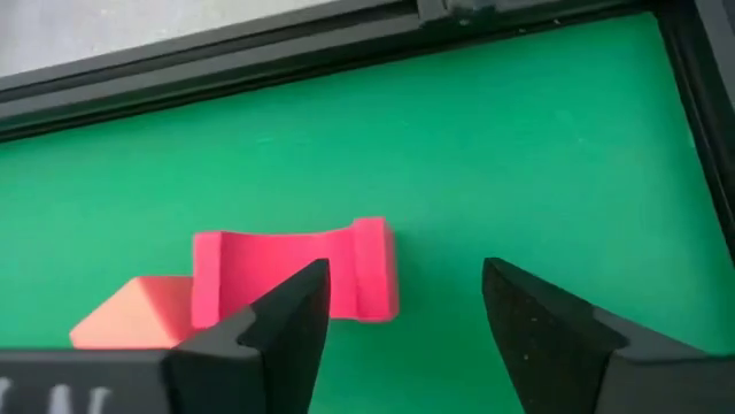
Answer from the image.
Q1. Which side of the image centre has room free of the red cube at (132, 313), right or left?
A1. right

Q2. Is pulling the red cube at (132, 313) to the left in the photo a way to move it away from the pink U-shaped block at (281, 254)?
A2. yes

